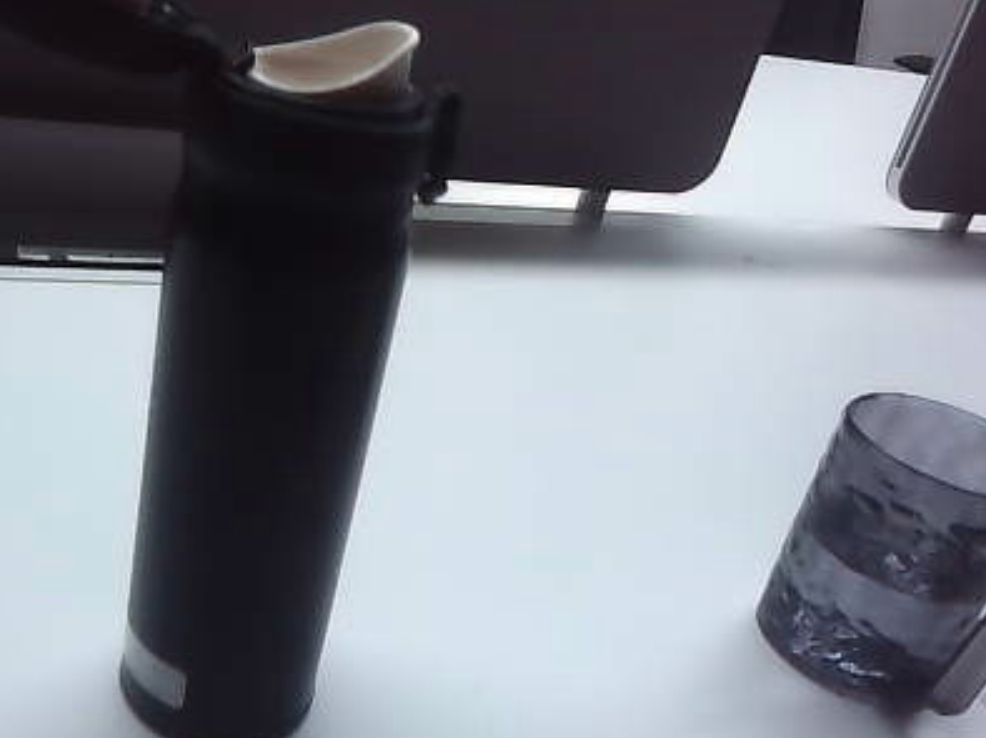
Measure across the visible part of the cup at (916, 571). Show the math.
Physical span ≈ 11.9 cm
Opposite edges: (859, 700), (985, 416)
Span in pixels = √((985 - 859)² + (700 - 416)²) = 311 px
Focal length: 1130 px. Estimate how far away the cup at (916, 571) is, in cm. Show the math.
Distance from the camera = focal length × physical span / span in pixels = 1130 × 11.9 / 311 = 43.2 cm
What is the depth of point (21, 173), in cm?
68.7
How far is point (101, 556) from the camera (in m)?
0.42
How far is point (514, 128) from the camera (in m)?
0.82
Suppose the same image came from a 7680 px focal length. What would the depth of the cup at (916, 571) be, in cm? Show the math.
Distance from the camera = focal length × physical span / span in pixels = 7680 × 11.9 / 311 = 293.9 cm
